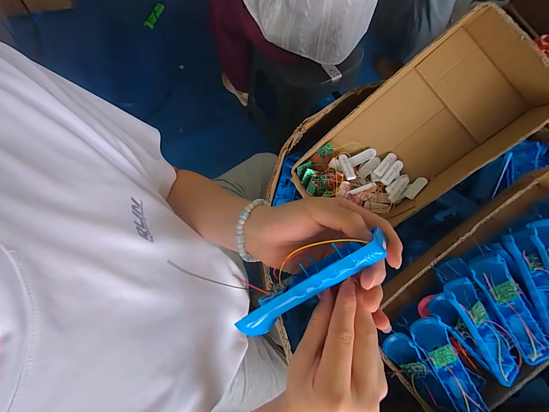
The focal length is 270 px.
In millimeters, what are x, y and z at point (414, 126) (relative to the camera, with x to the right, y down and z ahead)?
(293, -166, 560)

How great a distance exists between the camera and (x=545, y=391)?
0.475m

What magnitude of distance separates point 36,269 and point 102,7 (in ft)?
6.382

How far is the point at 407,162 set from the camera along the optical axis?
1.891 feet

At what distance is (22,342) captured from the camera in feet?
0.461

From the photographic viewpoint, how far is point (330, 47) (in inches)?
30.29

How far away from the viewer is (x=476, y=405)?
1.326ft

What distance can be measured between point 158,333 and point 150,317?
0.018 m

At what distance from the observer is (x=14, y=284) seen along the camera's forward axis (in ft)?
0.461

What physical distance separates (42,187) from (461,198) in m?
0.638

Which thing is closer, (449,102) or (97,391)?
(97,391)

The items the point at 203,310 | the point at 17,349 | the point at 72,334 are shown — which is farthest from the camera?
the point at 203,310

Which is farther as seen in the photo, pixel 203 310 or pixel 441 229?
pixel 441 229

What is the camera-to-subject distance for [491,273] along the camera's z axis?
0.446m

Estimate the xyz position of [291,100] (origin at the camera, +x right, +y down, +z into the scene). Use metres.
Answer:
(0.065, -0.415, 1.048)

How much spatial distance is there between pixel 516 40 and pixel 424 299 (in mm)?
455

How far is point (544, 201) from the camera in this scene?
479mm

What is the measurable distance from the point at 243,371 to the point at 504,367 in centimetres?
45.3

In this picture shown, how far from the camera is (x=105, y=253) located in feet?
0.653

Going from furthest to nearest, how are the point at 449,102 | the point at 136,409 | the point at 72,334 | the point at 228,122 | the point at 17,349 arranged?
the point at 228,122
the point at 449,102
the point at 136,409
the point at 72,334
the point at 17,349

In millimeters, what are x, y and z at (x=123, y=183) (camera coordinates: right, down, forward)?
(-137, -20, 244)

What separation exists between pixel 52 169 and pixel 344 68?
920 mm

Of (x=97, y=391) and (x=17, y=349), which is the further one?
(x=97, y=391)
